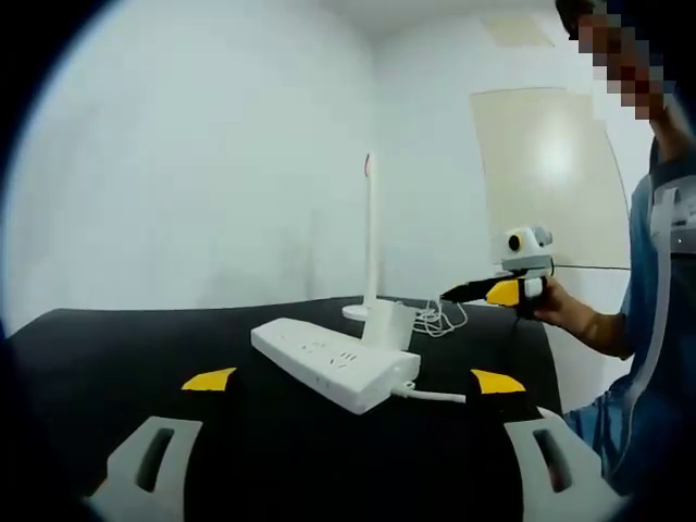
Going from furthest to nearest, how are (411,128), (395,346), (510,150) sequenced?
(411,128)
(510,150)
(395,346)

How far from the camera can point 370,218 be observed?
1.946ft

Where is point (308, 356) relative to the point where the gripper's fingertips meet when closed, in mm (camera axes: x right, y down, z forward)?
(-41, 40, 91)

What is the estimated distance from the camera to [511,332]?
0.356 meters

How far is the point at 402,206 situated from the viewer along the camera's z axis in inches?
37.03

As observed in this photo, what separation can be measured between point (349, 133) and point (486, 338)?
955 mm

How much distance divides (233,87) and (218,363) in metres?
0.770

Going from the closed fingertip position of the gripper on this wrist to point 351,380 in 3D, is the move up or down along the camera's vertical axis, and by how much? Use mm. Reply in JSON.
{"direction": "down", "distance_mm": 42}

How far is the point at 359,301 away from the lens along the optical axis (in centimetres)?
80.0

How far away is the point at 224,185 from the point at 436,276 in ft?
2.588

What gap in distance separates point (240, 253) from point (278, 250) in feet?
0.419

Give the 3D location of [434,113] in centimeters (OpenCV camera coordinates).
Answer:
(36.4, -67.1, 80.6)

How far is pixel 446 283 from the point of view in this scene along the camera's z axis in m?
0.819

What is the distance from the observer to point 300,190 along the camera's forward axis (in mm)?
736

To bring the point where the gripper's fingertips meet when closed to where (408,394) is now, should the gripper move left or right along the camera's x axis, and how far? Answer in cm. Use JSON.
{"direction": "right", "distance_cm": 5.3}

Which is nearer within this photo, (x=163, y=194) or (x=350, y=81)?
(x=163, y=194)

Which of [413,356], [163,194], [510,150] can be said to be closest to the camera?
[413,356]

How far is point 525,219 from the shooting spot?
1.993 ft

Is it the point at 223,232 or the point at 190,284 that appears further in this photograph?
the point at 223,232

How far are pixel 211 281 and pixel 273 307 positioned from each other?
0.190 metres

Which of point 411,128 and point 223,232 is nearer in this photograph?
point 223,232

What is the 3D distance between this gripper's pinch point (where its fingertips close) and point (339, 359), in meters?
0.087

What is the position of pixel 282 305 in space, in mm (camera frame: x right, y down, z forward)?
(-209, 118, 663)

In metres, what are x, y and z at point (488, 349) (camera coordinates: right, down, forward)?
(0.205, 0.126, 0.285)

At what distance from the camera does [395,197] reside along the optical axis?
3.165 ft

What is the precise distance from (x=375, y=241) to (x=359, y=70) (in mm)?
1105

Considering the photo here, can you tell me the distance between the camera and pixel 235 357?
9.77 inches
